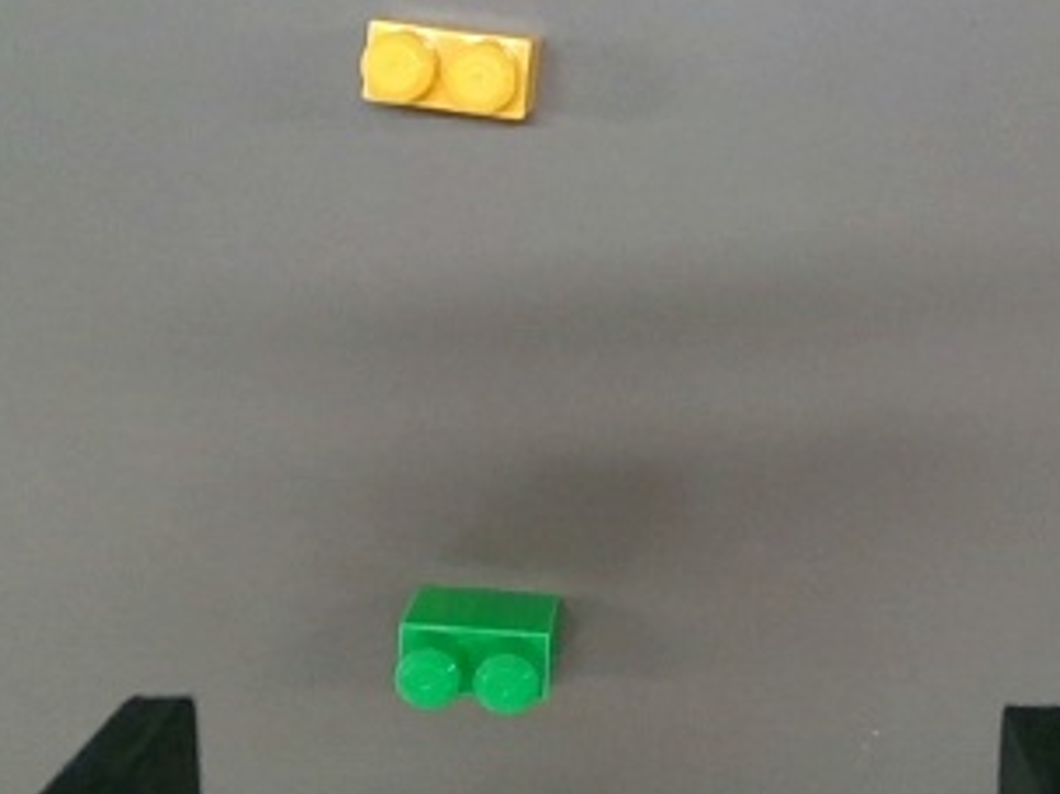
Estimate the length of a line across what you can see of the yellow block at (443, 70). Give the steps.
Real size ≈ 6.5 cm
Edges: (361, 61), (531, 80)
Size in pixels = √((531 - 361)² + (80 - 61)²) = 171 px
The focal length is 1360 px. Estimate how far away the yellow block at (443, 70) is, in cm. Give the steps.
Depth = focal length · real size / size in pixels = 1360 · 6.5 / 171 = 51.7 cm
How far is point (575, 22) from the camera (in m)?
0.55
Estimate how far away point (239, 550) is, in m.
0.59
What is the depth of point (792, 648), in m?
0.60
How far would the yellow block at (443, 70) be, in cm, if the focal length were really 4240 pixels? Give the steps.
Depth = focal length · real size / size in pixels = 4240 · 6.5 / 171 = 161.2 cm
